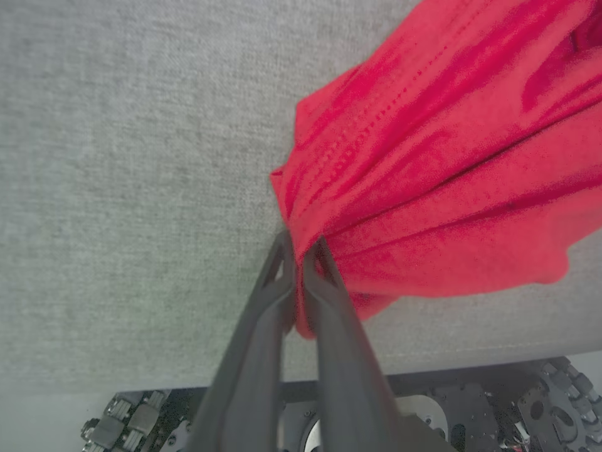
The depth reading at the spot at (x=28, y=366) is 98 mm.
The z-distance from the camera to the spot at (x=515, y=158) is 108 mm.
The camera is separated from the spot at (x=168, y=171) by 94 mm.
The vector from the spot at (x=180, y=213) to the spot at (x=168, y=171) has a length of 13 mm.
